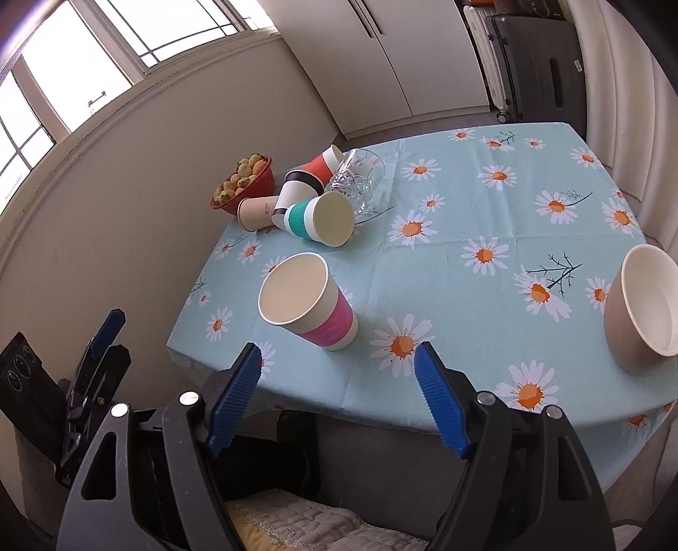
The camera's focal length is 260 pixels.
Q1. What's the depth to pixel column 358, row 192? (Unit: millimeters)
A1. 356 millimeters.

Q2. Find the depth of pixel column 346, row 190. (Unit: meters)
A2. 0.353 meters.

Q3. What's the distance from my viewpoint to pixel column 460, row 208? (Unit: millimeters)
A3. 304 millimeters.

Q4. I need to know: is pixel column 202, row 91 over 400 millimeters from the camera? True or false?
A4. True.

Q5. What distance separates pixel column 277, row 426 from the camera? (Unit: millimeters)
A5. 652 millimeters.

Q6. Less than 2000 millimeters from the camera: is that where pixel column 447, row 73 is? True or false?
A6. True.

